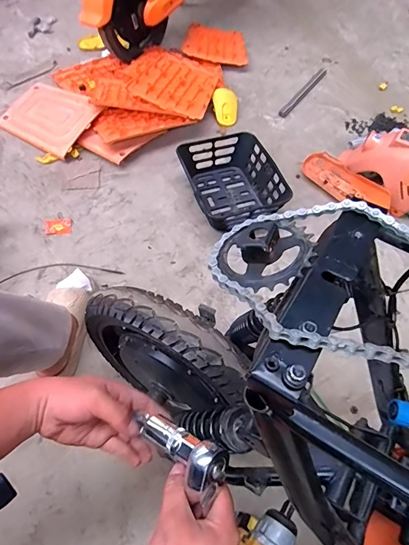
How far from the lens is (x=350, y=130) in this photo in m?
1.342

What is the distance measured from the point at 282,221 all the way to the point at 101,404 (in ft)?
0.877

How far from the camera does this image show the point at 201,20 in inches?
68.54

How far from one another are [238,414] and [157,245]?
72.9 cm

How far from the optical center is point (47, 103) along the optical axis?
49.78 inches

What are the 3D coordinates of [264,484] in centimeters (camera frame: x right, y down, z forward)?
(8.4, 29.9, 52.1)

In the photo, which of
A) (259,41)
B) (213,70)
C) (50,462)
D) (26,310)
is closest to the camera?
(26,310)

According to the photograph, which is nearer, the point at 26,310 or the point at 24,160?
the point at 26,310

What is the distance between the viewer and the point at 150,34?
5.036 ft

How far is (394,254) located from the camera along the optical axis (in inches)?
41.54

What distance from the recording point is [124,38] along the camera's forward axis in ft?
4.809

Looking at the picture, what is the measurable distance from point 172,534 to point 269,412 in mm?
150

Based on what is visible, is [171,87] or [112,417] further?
[171,87]

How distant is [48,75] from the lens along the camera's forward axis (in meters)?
1.440

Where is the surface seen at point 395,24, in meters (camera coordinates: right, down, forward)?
(0.930, -1.212, 1.809)

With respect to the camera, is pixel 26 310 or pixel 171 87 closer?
pixel 26 310

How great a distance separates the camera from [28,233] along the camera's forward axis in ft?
3.361

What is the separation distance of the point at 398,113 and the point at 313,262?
4.611 feet

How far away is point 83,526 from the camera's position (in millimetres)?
696

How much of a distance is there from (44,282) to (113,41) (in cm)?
104.3

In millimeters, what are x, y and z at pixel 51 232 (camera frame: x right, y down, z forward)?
(-425, -111, 1030)

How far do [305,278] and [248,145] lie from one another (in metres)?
0.972

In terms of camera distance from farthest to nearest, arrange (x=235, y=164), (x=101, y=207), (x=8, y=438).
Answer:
(x=235, y=164)
(x=101, y=207)
(x=8, y=438)
